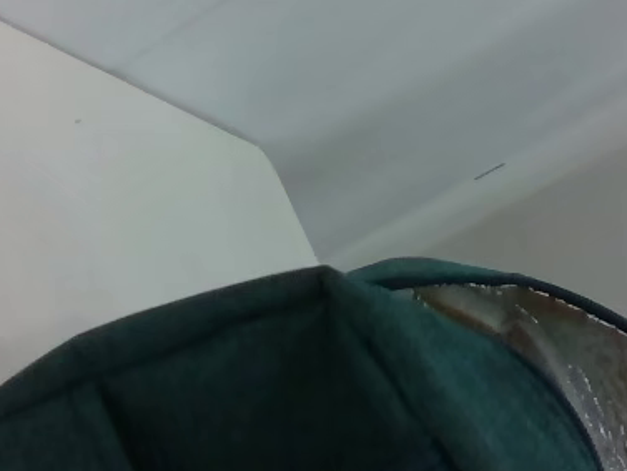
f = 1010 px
Q1. What's farther from the viewpoint: the spot at pixel [182, 109] or the spot at pixel [70, 20]?
A1. The spot at pixel [182, 109].

Q2. Note to self: check how much farther the spot at pixel [351, 187] is from the camera than the spot at pixel [203, 213].
A2. 441 millimeters.

Q3. how far is it the spot at pixel [351, 187] to the spot at pixel [185, 238]
A3. 507 millimeters.

Q4. Between the spot at pixel [476, 55] and the spot at pixel [581, 278], how far is it?
A4. 827 millimeters.

Q5. What's the distance between the spot at pixel [203, 213] and the spot at pixel [182, 109]?
A5. 95 millimeters.

Q6. Tell me how far into the scene the spot at pixel [185, 238] sits, measured from the camera.
A6. 577 millimeters.

Q7. Which is further off, the spot at pixel [581, 278] or the spot at pixel [476, 55]?
A7. The spot at pixel [581, 278].

